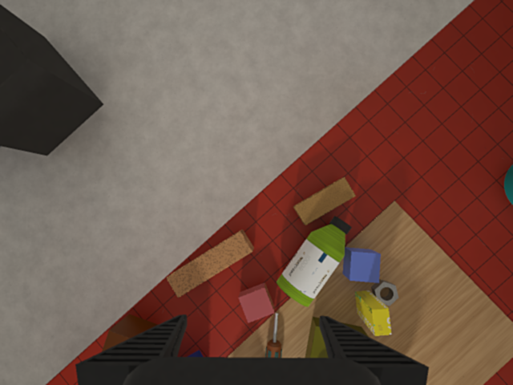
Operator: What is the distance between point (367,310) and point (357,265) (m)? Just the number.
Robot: 0.06
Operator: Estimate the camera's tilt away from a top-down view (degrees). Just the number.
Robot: 3
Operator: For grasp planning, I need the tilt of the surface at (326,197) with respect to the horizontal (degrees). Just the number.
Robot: 0
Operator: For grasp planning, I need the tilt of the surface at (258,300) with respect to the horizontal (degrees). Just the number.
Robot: 0
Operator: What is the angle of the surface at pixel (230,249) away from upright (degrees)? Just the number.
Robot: 90
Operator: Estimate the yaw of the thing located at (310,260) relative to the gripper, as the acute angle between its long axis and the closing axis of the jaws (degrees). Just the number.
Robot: 55
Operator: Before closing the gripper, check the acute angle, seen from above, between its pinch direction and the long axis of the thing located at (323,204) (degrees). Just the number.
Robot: 31
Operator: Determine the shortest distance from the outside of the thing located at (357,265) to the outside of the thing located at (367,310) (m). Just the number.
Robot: 0.02
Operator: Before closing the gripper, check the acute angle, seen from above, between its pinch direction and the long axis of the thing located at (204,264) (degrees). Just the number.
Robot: 33
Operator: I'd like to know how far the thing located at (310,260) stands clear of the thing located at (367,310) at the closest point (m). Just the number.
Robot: 0.05
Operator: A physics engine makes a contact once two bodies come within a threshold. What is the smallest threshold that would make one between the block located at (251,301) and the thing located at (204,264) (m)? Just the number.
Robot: 0.05
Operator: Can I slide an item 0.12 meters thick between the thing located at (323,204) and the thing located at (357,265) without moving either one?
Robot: No
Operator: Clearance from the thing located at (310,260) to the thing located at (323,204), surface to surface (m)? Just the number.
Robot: 0.01
